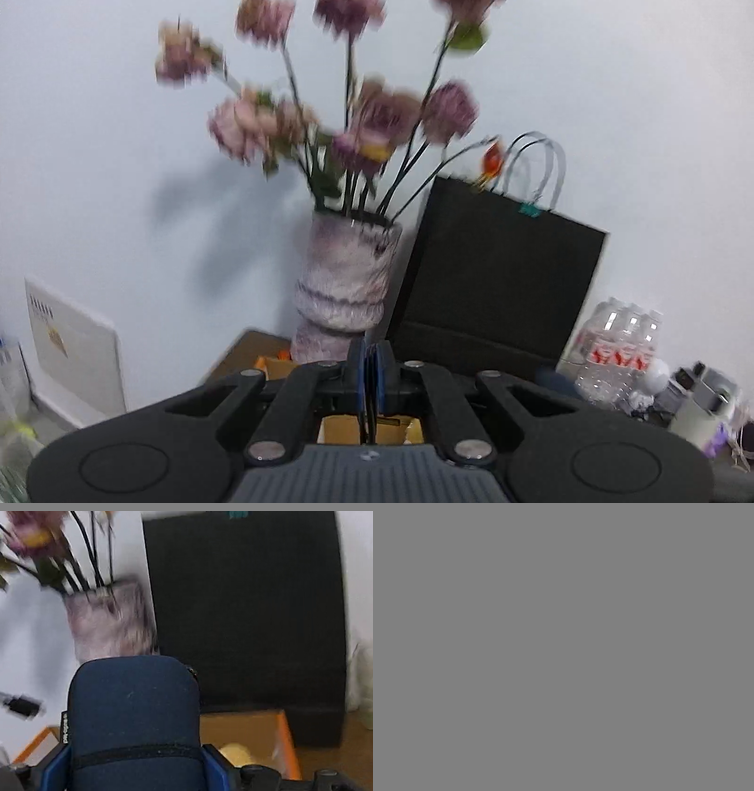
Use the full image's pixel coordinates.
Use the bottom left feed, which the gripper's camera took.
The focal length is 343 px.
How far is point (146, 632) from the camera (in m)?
0.501
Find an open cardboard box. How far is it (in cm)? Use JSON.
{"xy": [282, 743], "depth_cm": 33.5}
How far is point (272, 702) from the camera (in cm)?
42.2
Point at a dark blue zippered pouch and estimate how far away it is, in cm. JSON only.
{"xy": [135, 707], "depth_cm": 12.2}
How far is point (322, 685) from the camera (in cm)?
37.7
